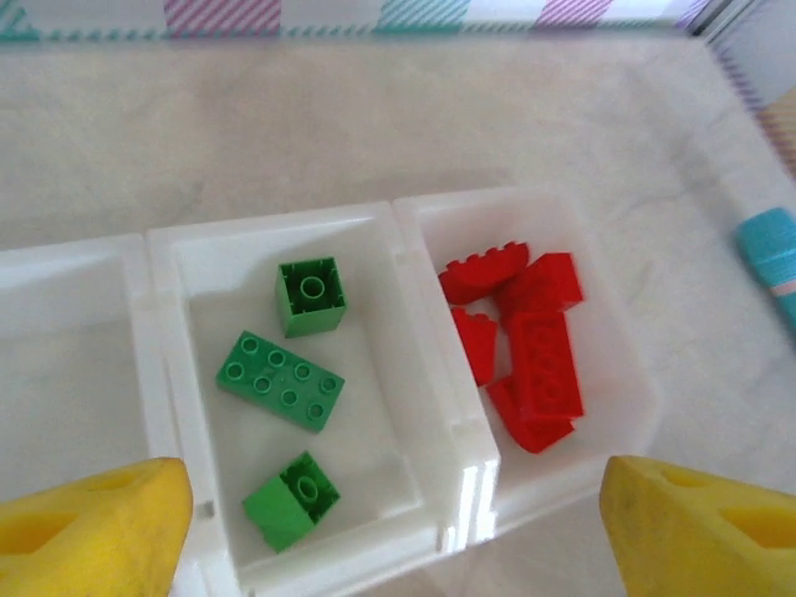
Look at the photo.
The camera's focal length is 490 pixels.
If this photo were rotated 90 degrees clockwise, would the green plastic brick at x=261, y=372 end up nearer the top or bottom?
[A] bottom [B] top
[B]
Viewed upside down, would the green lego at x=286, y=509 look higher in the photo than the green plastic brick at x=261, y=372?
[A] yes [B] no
[A]
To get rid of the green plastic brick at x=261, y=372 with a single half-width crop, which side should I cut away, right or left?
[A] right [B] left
[B]
